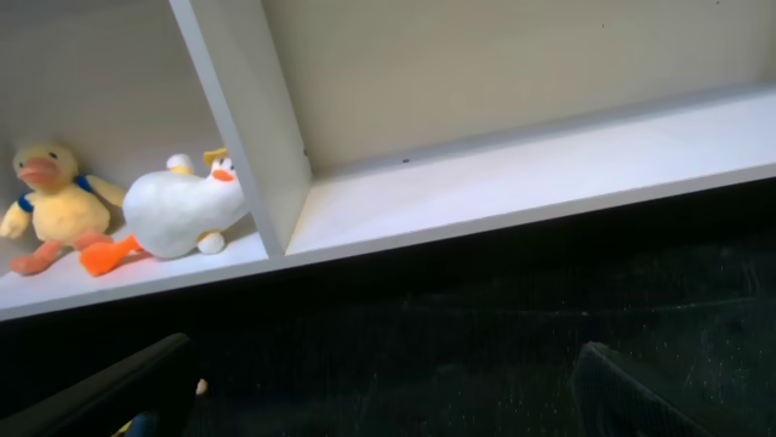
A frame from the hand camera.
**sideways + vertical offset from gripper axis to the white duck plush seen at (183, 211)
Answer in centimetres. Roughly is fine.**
18 cm to the left / 8 cm down

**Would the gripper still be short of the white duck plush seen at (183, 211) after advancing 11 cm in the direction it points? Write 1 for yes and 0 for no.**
1

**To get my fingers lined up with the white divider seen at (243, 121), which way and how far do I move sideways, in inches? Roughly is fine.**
4 in to the left

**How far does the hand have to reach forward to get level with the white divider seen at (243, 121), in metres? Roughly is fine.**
0.21 m

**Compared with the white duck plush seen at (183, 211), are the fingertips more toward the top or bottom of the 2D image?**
bottom

